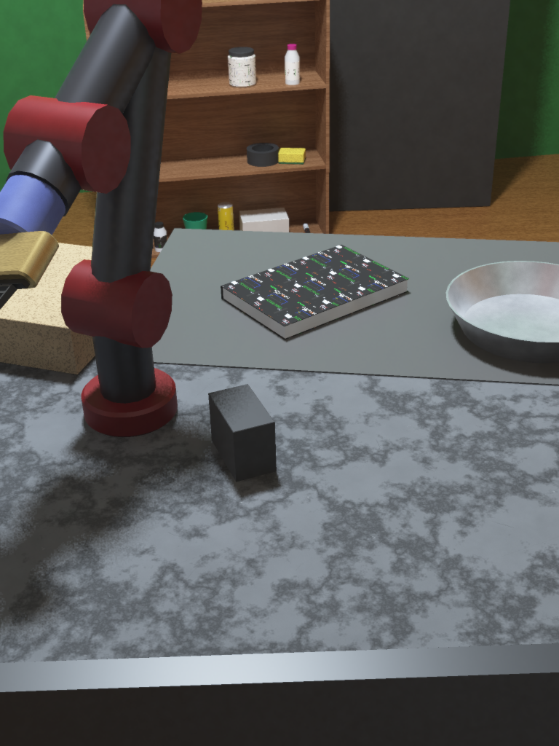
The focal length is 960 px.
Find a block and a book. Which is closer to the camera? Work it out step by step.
Block: pixel (242, 432), depth ≈ 102.6 cm
Book: pixel (314, 291), depth ≈ 139.2 cm
Depths: 102.6 < 139.2
Answer: block
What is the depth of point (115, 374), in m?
1.11
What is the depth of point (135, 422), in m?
1.12
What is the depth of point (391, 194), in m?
3.64
